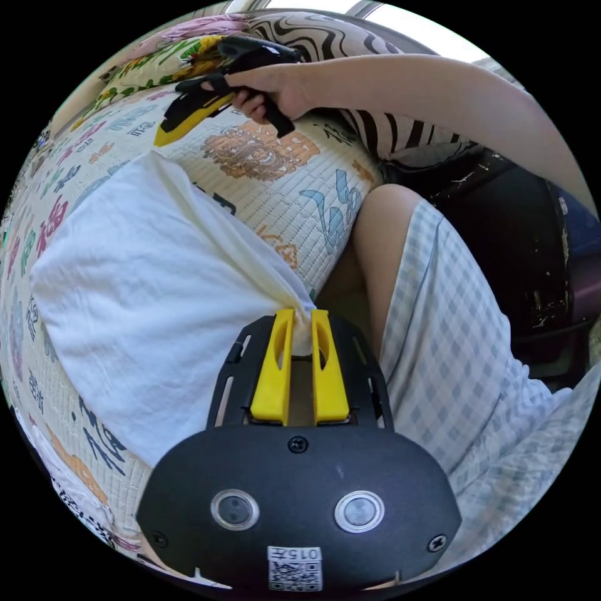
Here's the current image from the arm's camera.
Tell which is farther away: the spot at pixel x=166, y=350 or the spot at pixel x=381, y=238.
spot at pixel x=381, y=238

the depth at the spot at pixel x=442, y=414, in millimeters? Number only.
95

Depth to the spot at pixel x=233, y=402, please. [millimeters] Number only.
63

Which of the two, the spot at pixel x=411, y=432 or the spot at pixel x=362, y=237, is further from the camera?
spot at pixel x=362, y=237

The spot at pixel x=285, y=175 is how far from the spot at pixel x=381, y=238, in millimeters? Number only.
140

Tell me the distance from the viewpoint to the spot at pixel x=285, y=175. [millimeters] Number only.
182

